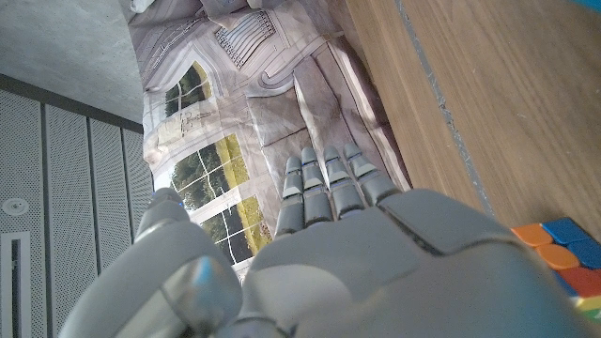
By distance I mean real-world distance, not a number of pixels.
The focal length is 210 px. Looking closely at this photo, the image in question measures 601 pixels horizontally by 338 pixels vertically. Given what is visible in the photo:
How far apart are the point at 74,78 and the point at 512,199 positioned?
5.608 feet

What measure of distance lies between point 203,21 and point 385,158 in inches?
29.87

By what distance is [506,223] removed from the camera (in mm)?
241

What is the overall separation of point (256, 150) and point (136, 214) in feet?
3.964

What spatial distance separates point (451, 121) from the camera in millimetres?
290

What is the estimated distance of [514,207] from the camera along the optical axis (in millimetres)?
223

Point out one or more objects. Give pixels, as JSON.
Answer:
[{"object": "small colourful cube", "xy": [559, 253]}]

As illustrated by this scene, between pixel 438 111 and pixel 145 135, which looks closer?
pixel 438 111

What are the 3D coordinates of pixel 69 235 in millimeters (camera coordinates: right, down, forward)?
(-1113, 274, 1030)

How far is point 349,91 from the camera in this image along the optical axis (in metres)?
0.621

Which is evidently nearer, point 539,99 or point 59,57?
point 539,99

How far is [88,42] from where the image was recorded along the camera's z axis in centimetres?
95.0

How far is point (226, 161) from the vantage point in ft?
2.064

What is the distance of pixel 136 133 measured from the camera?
1511mm

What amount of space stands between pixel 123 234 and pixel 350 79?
1.482 m

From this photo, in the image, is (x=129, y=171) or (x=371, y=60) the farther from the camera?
(x=129, y=171)

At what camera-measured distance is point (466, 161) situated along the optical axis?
283 millimetres

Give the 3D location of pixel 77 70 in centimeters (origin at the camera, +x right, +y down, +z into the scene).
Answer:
(-110.6, -48.3, 105.8)
